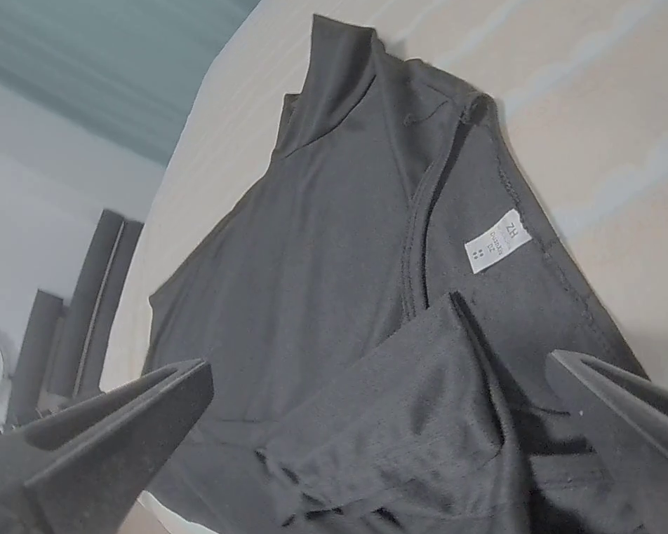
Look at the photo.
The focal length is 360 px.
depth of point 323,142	310 mm
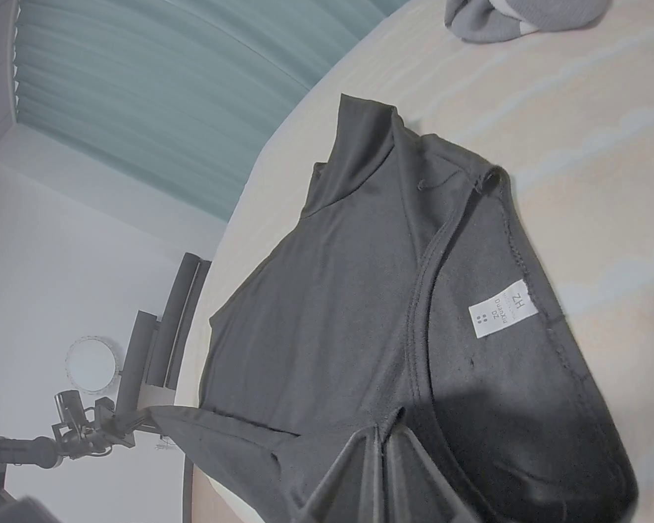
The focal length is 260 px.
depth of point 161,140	1827 mm
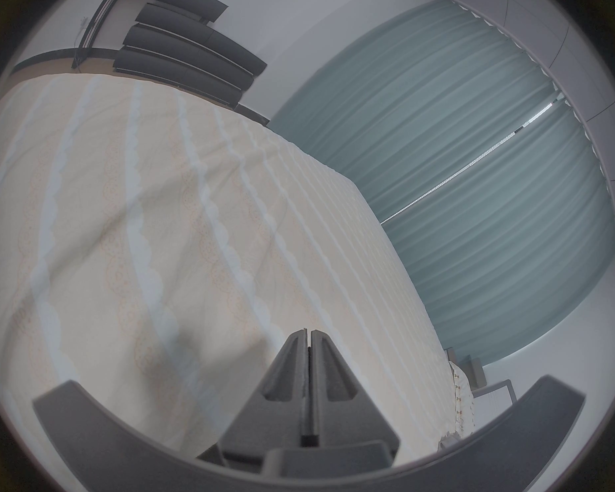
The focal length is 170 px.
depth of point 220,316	121 mm
